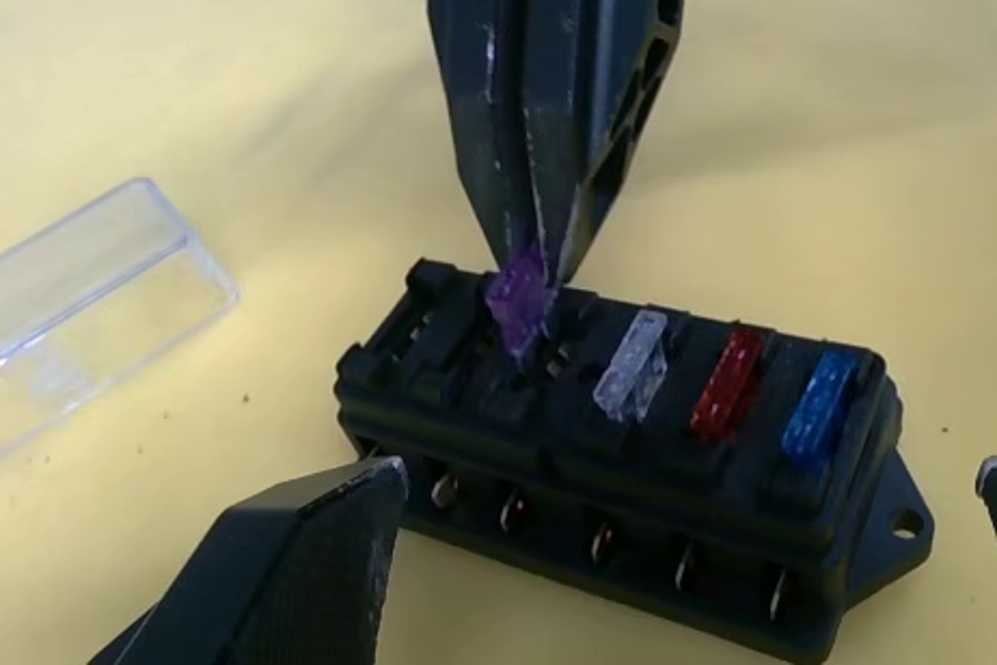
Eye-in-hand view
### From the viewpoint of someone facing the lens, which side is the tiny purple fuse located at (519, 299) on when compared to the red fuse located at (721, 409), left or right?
right

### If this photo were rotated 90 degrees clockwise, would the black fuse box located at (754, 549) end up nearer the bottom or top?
bottom

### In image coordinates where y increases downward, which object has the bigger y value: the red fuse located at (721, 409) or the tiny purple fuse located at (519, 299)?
the red fuse

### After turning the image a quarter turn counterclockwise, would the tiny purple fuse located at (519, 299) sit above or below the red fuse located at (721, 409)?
below

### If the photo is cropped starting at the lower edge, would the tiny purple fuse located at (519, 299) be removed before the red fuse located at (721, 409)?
no

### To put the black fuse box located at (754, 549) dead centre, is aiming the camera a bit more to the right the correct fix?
yes

